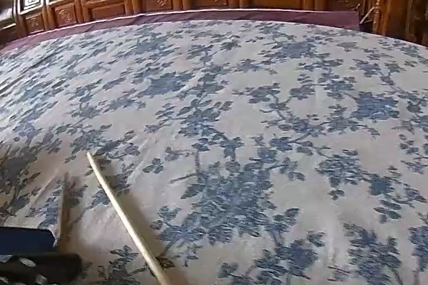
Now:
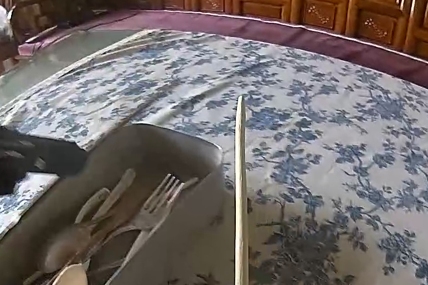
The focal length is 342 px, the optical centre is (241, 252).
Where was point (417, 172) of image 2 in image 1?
[143, 81]
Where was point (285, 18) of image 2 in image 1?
[129, 11]
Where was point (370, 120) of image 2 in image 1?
[122, 60]
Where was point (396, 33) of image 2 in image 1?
out of view
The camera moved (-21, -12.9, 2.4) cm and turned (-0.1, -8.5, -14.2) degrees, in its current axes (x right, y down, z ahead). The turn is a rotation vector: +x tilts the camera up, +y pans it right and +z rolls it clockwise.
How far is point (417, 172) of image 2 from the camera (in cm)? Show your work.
In image 1: (143, 81)
Lens distortion: too large to triangulate
Estimated depth ≈ 34.6 cm
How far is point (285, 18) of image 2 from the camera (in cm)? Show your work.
In image 1: (129, 11)
Lens distortion: too large to triangulate
Estimated depth ≈ 107.7 cm
